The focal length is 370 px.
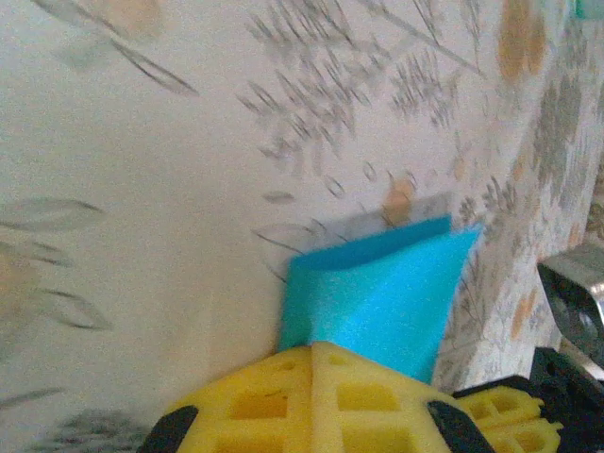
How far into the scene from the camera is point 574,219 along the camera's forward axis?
439 mm

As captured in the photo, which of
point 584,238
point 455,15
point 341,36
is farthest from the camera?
point 584,238

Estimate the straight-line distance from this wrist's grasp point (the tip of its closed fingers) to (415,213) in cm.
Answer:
6.4

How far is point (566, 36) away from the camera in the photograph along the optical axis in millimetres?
244

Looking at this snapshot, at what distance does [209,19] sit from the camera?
0.061m

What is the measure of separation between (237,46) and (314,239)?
0.151 ft

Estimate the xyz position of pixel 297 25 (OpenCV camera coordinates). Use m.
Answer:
(-0.002, -0.042, 0.075)

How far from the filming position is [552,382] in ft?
0.580

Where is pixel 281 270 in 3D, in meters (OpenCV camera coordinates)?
(-0.005, 0.010, 0.085)

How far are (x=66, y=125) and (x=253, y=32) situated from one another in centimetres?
3.7

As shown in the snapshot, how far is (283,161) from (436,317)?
0.339 ft

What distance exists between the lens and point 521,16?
0.173m

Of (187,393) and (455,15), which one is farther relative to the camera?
(455,15)

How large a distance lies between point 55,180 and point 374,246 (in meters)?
0.083

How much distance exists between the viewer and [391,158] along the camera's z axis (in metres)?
0.111

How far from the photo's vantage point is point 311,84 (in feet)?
0.266

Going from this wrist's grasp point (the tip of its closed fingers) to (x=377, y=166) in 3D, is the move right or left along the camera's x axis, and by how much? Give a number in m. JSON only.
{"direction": "right", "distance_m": 0.019}

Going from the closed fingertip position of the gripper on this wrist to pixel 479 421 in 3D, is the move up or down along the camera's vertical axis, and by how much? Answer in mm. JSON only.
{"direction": "down", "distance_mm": 53}

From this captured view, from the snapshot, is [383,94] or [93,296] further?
[383,94]

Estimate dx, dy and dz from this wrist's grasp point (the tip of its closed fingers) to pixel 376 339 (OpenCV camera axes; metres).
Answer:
(0.021, 0.001, 0.024)

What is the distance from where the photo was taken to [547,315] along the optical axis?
0.417m

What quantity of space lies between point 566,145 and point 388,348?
11.85 inches

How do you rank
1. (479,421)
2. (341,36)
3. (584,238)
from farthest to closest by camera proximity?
(584,238), (479,421), (341,36)

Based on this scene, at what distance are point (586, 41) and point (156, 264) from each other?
14.93 inches

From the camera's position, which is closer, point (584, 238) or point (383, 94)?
point (383, 94)

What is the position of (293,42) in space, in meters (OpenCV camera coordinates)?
(-0.003, -0.038, 0.075)

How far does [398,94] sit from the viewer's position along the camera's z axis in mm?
107
